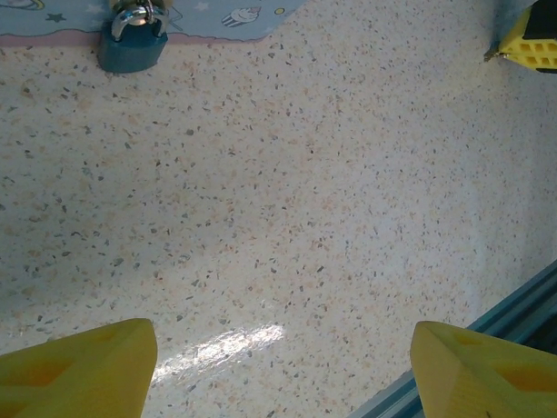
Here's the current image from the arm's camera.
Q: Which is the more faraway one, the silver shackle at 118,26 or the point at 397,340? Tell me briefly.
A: The farther one is the point at 397,340.
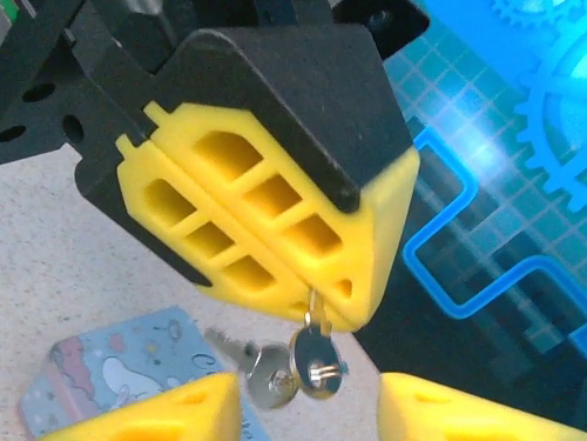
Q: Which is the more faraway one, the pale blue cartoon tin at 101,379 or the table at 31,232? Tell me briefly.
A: The farther one is the table.
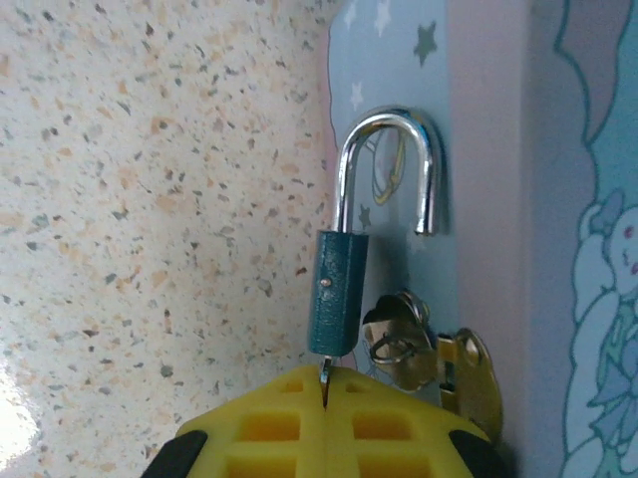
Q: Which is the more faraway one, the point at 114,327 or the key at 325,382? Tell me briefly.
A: The farther one is the point at 114,327.
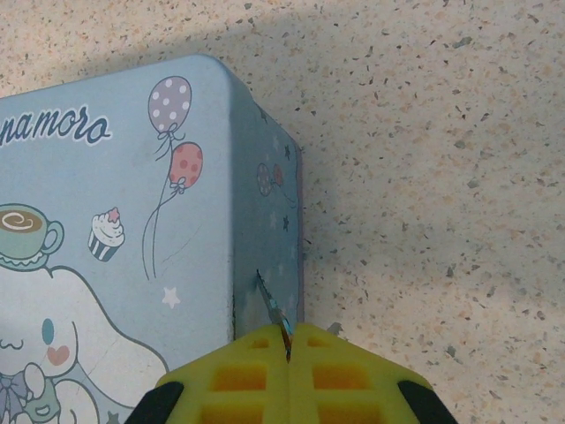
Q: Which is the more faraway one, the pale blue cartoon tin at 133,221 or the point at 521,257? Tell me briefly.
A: The farther one is the point at 521,257.
